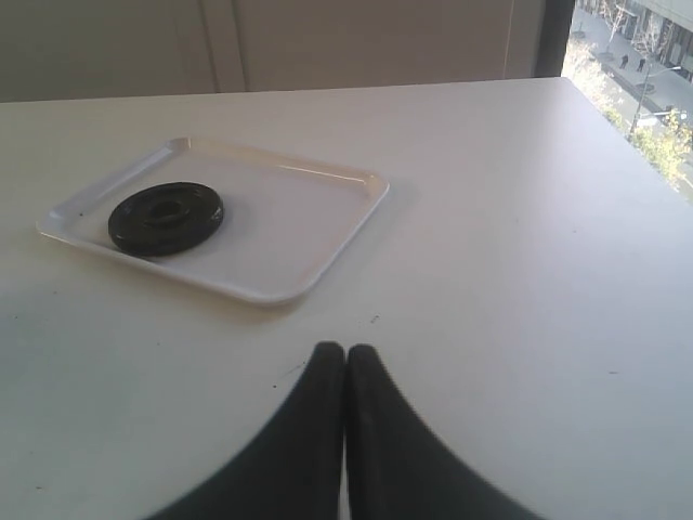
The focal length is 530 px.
- the spot at pixel (167, 109) camera distance: 704 mm
- the spot at pixel (316, 323) camera distance: 365 mm
- the spot at pixel (147, 355) camera distance: 351 mm
